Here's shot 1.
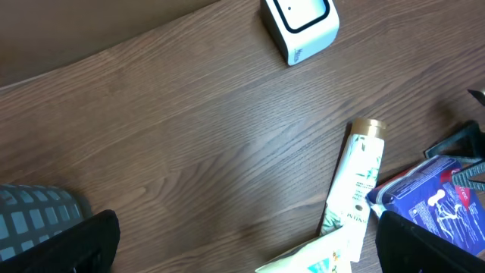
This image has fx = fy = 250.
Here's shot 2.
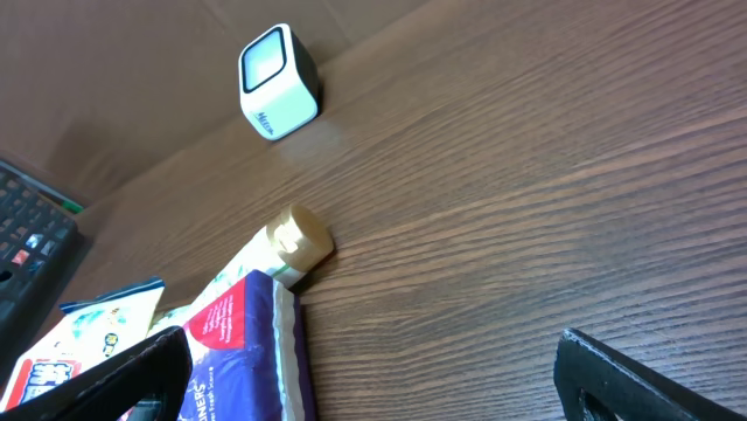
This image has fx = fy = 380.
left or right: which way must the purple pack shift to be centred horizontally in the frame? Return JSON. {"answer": "right"}
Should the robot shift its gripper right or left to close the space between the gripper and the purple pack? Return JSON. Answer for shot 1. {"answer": "right"}
